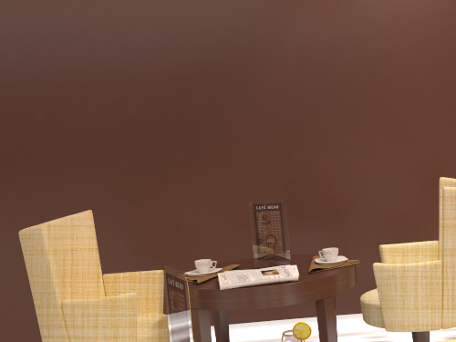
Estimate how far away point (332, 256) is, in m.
3.862
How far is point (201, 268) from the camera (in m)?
3.853
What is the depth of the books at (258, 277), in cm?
364.2
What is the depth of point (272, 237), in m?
3.912
